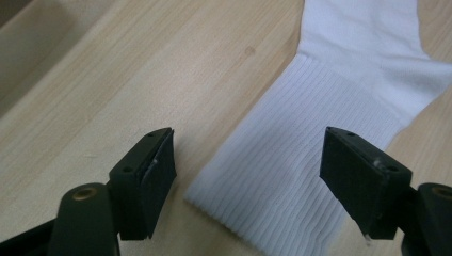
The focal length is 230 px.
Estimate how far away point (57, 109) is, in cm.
11.1
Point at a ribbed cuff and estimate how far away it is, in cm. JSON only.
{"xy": [258, 189], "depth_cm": 11.9}
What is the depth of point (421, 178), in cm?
13.6
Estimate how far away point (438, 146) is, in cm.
14.2
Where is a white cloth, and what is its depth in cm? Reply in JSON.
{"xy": [359, 81], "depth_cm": 14.2}
